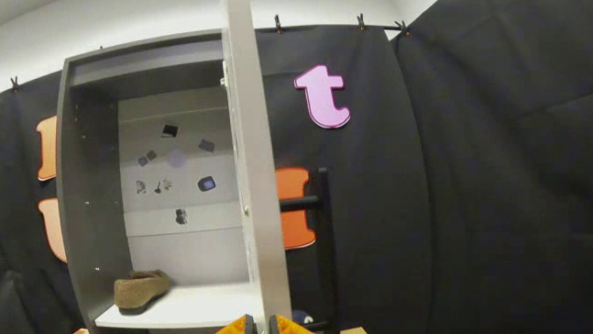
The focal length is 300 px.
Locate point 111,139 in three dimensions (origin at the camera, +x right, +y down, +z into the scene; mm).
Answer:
(-470, -94, 665)

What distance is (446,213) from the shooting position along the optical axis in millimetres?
946

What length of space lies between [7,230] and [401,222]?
5.012 ft

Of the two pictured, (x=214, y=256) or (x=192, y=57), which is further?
(x=214, y=256)

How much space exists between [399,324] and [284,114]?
0.955 meters

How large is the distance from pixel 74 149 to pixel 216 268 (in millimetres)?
479

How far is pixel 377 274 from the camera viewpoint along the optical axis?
93.8 cm

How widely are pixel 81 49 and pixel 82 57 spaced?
0.977 meters

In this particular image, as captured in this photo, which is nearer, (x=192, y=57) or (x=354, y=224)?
(x=192, y=57)

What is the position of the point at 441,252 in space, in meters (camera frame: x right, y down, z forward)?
(0.533, 0.335, 0.953)

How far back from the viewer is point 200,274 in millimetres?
696

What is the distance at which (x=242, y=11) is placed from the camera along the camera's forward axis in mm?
146

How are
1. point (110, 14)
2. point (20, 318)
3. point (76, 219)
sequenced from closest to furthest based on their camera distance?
point (76, 219)
point (20, 318)
point (110, 14)

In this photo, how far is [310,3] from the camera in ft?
4.598

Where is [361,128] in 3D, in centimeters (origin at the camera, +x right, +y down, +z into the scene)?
(22.7, -15.3, 102.2)

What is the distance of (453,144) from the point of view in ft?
3.037

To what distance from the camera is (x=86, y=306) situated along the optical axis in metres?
0.395

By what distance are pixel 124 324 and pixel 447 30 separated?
131.6 centimetres

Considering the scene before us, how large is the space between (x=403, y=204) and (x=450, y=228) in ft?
0.654

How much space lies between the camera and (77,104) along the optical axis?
1.620 ft

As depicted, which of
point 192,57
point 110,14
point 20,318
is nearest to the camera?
point 192,57

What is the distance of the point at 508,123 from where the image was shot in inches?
28.35

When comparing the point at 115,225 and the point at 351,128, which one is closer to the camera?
the point at 115,225
